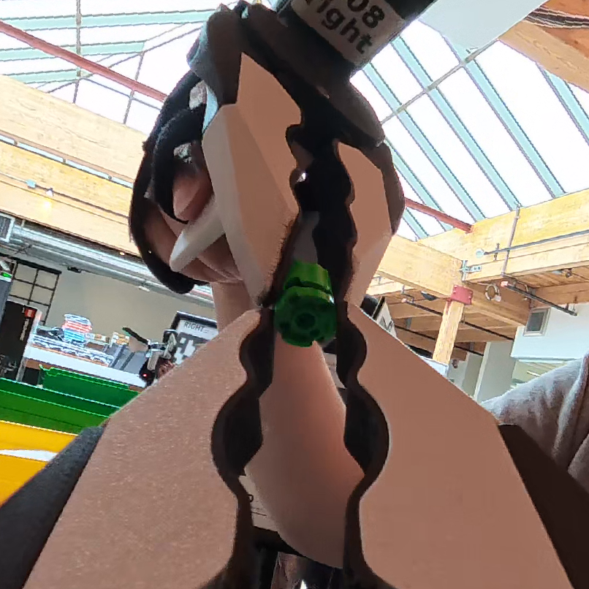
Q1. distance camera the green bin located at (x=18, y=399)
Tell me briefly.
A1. Depth: 36.4 inches.

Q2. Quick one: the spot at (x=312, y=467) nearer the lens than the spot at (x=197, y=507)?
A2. Nope

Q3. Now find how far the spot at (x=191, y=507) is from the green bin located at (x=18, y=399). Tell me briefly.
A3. Around 37.7 inches.

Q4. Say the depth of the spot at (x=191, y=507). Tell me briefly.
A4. 3.1 inches or so.

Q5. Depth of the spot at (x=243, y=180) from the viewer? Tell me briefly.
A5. It's about 6.4 inches away.

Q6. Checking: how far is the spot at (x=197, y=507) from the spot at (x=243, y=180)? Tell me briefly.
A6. About 4.1 inches.

